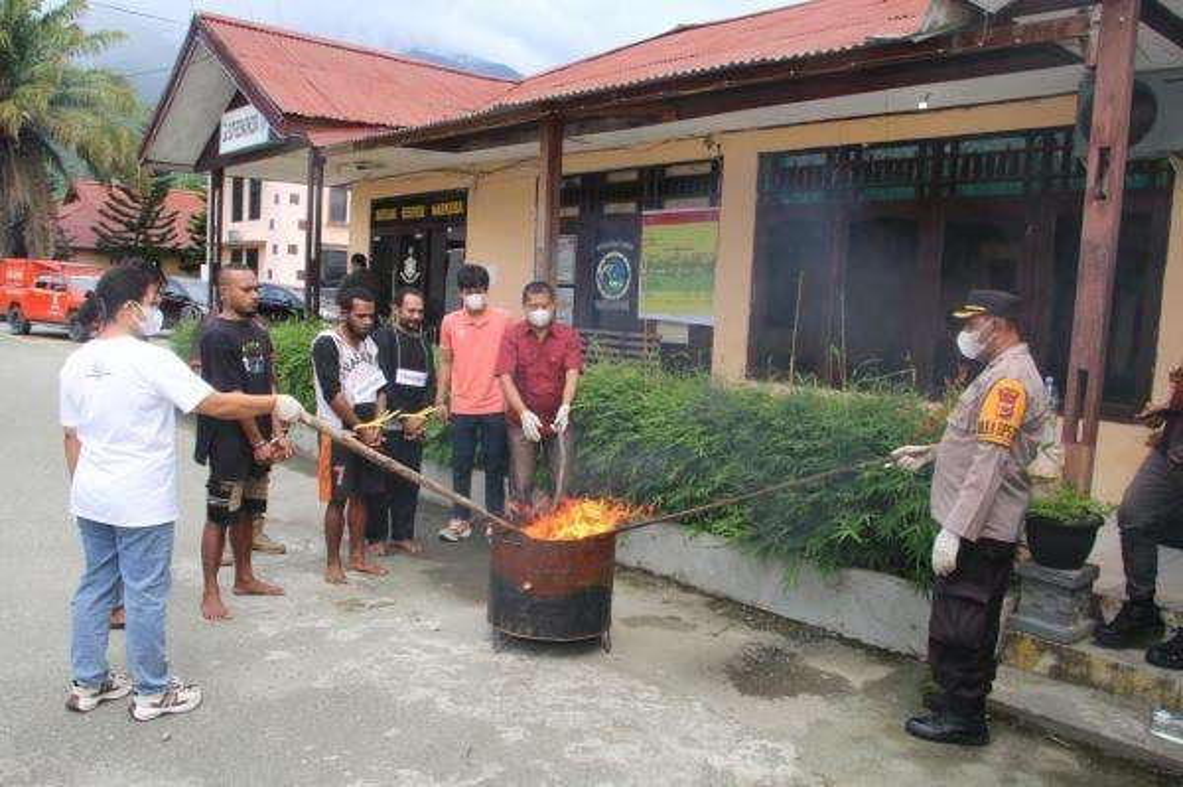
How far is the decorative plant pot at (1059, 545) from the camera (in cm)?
446.1
